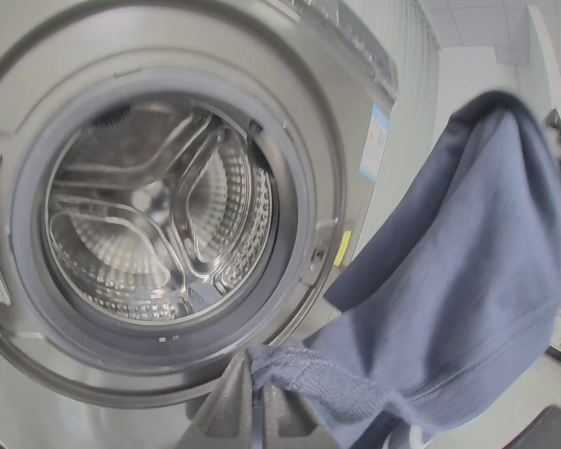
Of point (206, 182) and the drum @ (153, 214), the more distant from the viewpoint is point (206, 182).
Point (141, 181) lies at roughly 384 millimeters from the camera.
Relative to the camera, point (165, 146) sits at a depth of 398 millimeters.
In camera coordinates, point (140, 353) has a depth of 192 millimeters.
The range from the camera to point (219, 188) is 514 millimeters.
